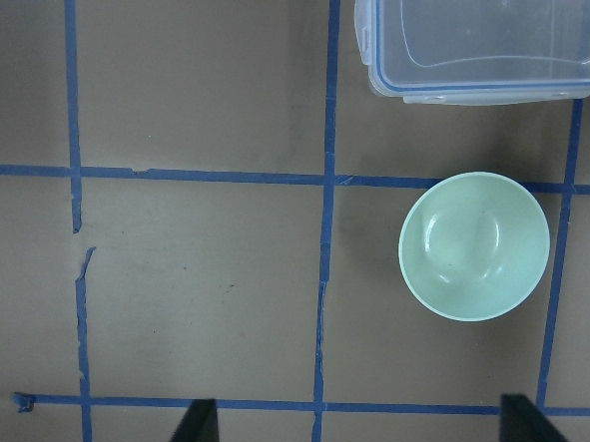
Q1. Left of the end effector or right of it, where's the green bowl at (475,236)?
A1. Going by the photo, right.

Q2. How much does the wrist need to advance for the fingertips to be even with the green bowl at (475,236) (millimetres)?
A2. Roughly 308 mm ahead of the tips.

